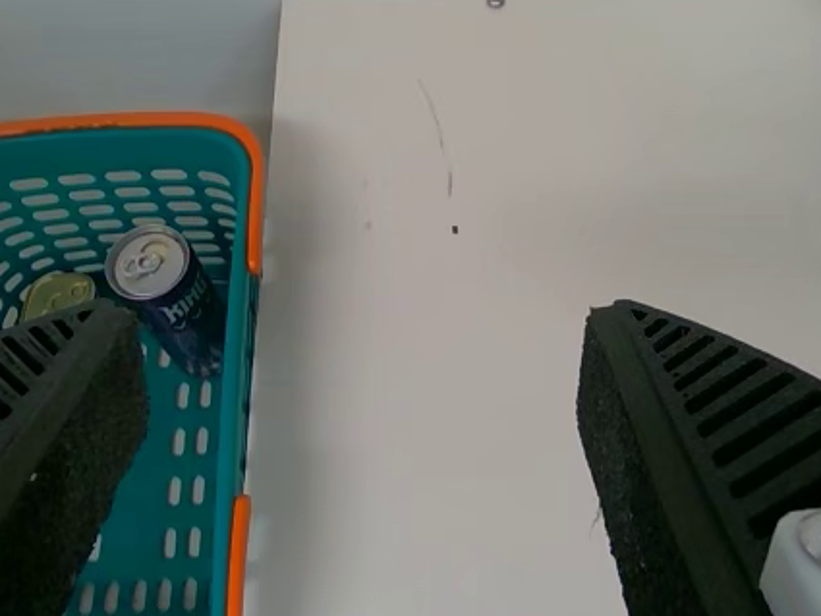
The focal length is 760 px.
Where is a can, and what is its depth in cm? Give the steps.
Pixel: (55, 292)
Opposite edges: (26, 301), (90, 280)
Size in the image = √((90 − 26)² + (301 − 280)²) = 67 px
Real size ≈ 5.4 cm
Distance from the camera = focal length × real size / size in the image = 760 × 5.4 / 67 = 61.3 cm
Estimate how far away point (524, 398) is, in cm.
45.1
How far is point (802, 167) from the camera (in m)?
0.52
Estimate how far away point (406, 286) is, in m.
0.49
